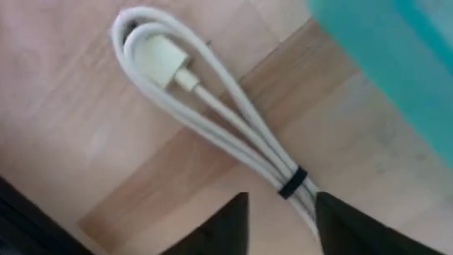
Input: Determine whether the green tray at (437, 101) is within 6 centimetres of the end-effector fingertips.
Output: No
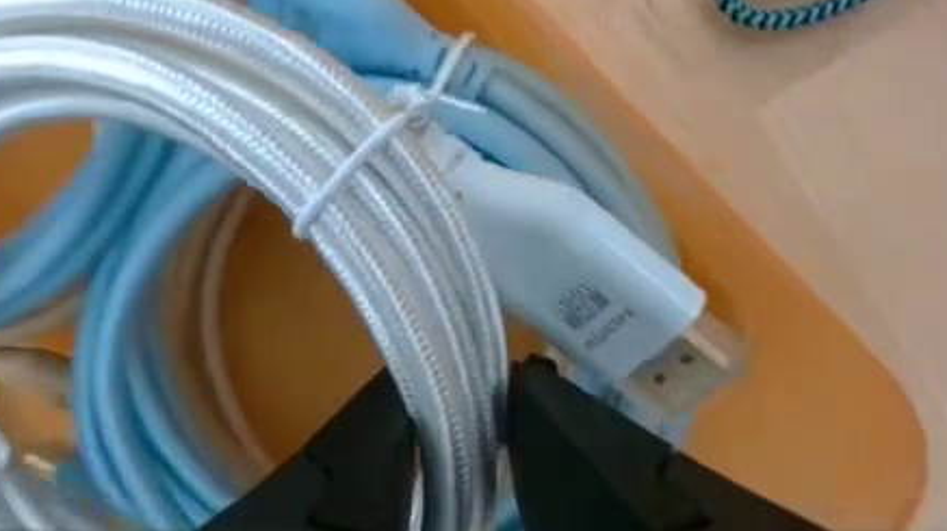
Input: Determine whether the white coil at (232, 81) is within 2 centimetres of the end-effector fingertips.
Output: No
